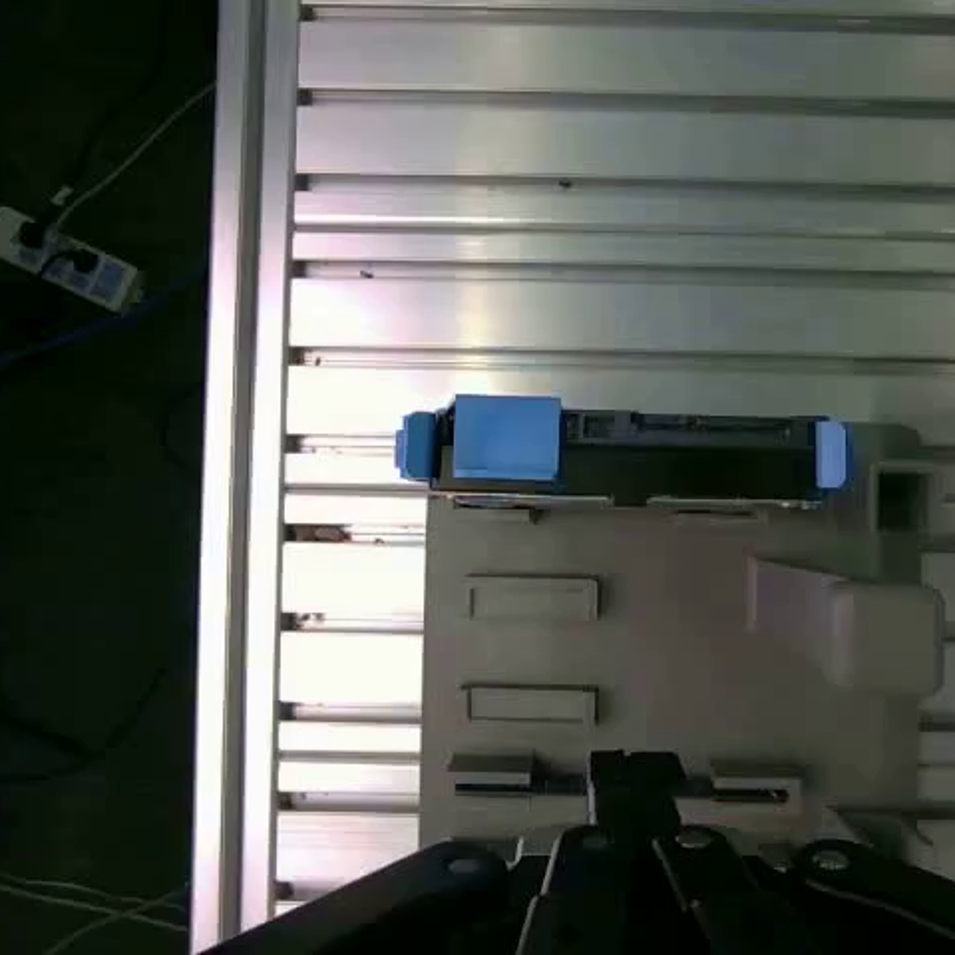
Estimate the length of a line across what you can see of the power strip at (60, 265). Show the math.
Physical size ≈ 7.3 cm
Edges: (52, 283), (74, 238)
Size in the image = sqrt((74 - 52)^2 + (283 - 238)^2) = 50 px
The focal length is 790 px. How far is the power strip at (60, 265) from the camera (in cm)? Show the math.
Distance from the camera = focal length * physical size / size in the image = 790 * 7.3 / 50 = 115.3 cm
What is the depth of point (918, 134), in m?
0.357
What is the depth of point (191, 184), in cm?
117.9
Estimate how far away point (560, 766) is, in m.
0.339
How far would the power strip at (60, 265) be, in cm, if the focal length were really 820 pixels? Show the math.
Distance from the camera = focal length * physical size / size in the image = 820 * 7.3 / 50 = 119.7 cm
